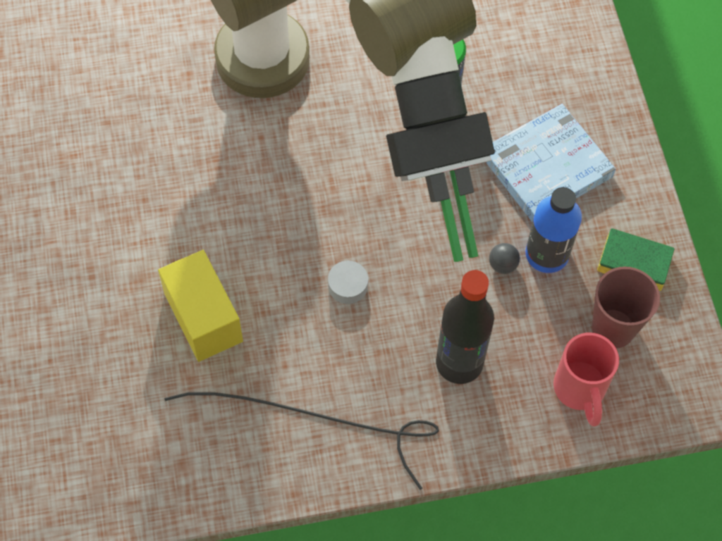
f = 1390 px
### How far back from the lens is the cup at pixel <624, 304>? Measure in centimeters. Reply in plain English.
The camera sees the cup at pixel <624, 304> at a depth of 175 cm.

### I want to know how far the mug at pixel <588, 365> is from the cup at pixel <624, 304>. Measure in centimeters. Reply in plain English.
distance from the mug at pixel <588, 365> to the cup at pixel <624, 304> is roughly 9 cm

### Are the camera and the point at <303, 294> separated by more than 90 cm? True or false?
True.

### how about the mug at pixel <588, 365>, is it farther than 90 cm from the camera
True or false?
True.

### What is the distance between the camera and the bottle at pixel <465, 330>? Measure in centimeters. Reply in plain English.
The picture puts the bottle at pixel <465, 330> at a depth of 159 cm.

